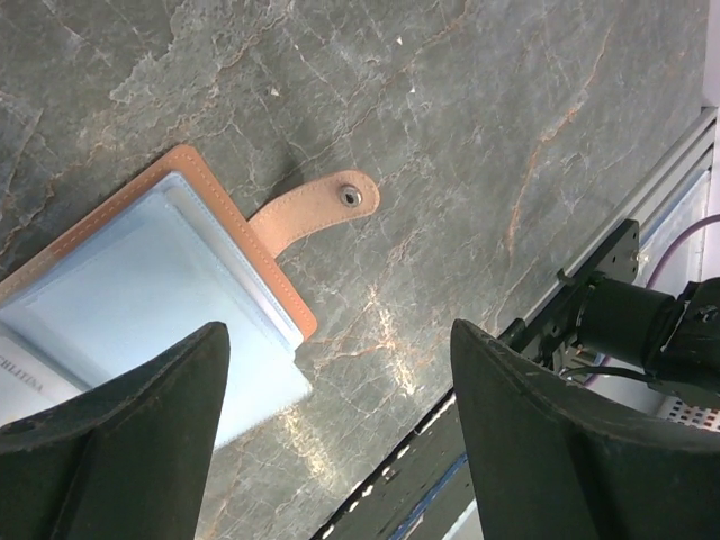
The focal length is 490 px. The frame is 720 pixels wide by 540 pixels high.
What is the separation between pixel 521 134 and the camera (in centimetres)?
31.0

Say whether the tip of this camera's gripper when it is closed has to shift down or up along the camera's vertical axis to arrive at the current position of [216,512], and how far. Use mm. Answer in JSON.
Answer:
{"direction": "down", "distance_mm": 96}

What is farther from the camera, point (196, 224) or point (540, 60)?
point (540, 60)

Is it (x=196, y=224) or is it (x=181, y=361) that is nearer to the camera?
(x=181, y=361)

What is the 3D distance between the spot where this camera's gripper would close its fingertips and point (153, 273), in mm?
68

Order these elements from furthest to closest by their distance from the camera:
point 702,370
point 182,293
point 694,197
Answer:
1. point 694,197
2. point 702,370
3. point 182,293

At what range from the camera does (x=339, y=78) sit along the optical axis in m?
0.210

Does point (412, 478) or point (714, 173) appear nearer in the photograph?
point (412, 478)

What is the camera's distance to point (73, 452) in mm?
62

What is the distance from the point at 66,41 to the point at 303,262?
4.74 inches

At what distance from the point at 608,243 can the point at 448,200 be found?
0.230 meters

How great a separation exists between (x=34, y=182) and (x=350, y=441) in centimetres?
20.5

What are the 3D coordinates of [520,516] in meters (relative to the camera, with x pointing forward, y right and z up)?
(0.092, 0.030, -0.047)

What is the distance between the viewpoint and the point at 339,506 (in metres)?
0.290

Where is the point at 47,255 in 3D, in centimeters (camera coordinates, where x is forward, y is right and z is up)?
(15.1, -10.0, 0.5)

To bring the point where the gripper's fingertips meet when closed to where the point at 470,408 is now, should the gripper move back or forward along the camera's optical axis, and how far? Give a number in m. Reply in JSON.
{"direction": "back", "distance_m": 0.024}

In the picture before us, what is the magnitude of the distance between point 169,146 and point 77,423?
0.393ft

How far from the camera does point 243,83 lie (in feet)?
0.597

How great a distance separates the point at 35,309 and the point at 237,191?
0.082m

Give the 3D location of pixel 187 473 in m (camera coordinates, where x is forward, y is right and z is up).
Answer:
(0.106, -0.038, -0.045)

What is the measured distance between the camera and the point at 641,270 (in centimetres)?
50.7

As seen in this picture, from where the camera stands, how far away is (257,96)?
186 millimetres

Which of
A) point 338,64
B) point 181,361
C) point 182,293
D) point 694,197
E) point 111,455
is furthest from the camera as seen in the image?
point 694,197

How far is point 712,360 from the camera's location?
31.9 centimetres

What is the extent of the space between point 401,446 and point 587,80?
28.4cm

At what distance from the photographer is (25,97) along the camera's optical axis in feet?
0.455

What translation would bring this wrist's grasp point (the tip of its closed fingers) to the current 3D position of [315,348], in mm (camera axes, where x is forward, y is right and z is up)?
(92, -15, -20)
